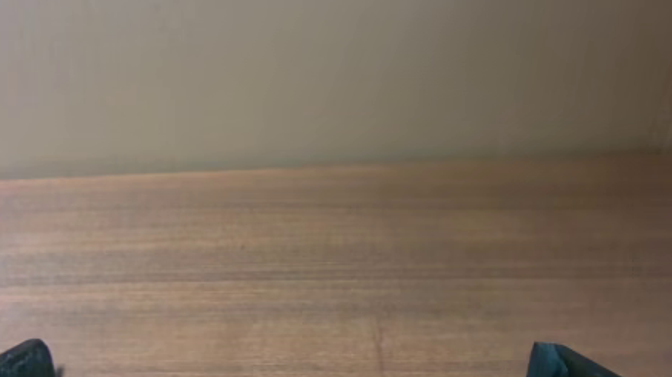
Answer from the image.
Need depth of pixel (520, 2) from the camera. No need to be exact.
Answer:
58 cm
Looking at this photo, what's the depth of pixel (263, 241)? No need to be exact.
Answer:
47 cm
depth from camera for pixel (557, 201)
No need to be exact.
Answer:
54 cm
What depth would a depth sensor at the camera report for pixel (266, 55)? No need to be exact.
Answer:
58 cm
